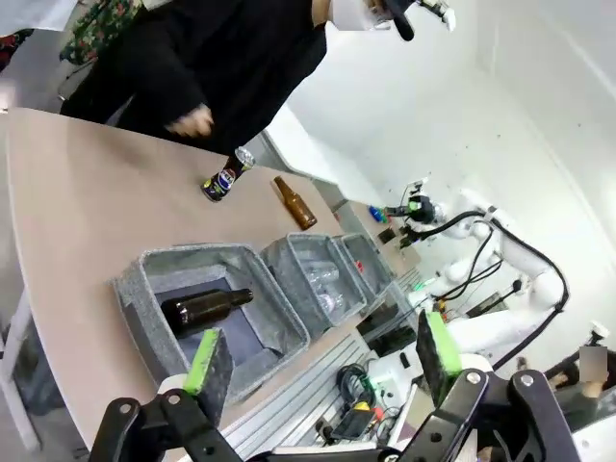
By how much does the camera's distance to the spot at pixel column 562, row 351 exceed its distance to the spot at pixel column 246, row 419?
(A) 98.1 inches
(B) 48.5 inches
A
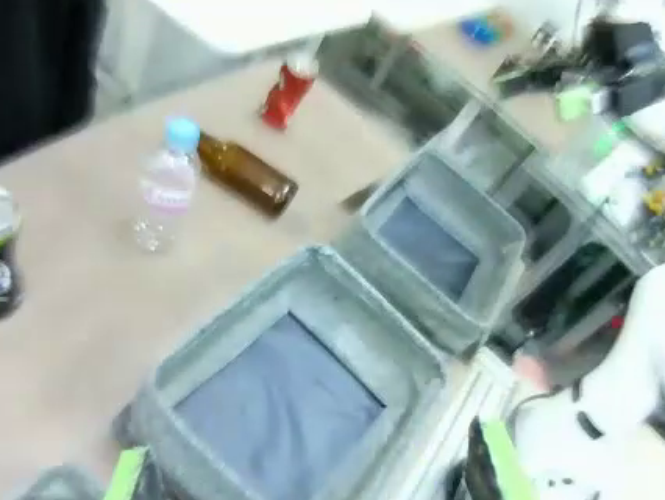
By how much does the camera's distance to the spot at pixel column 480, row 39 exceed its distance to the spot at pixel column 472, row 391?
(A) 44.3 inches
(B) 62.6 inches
A
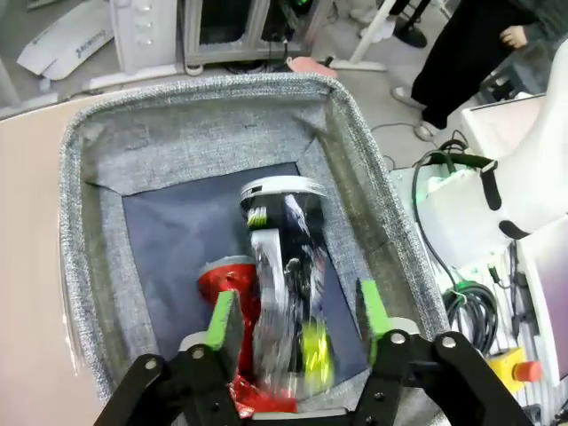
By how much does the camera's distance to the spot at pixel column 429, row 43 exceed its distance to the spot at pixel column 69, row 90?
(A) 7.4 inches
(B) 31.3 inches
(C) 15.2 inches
B
